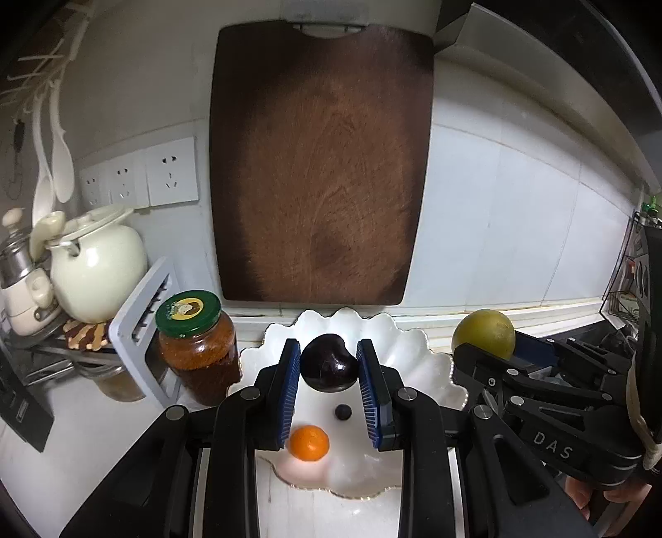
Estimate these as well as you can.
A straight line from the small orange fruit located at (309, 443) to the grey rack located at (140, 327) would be 236 mm long.
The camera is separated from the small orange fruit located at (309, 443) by 230 mm.
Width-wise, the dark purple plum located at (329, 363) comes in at 25 mm.
